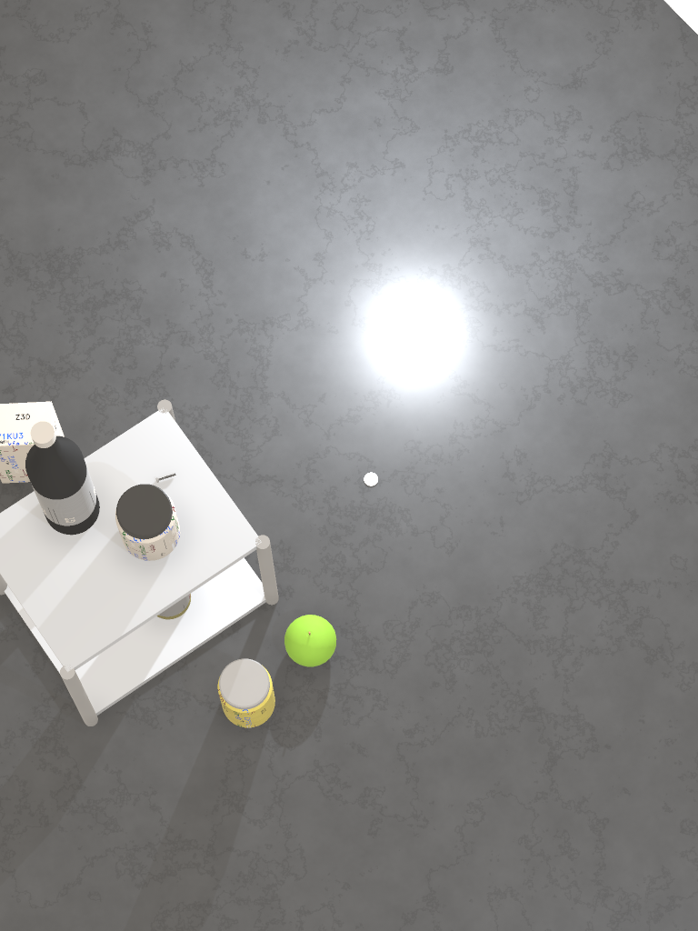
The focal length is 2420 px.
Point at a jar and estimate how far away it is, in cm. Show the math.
Location: (246, 693)
Edges: (221, 700), (272, 686)
Size in the image = √((272 − 221)² + (700 − 686)²) = 53 px
Real size ≈ 7.4 cm
Depth = focal length × real size / size in the image = 2420 × 7.4 / 53 = 337.9 cm
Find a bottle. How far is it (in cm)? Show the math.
Location: (61, 481)
Edges: (33, 488), (87, 466)
Size in the image = √((87 − 33)² + (488 − 466)²) = 58 px
Real size ≈ 7.4 cm
Depth = focal length × real size / size in the image = 2420 × 7.4 / 58 = 308.8 cm
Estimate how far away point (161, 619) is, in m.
3.537
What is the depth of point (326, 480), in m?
3.619
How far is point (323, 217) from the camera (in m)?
3.764
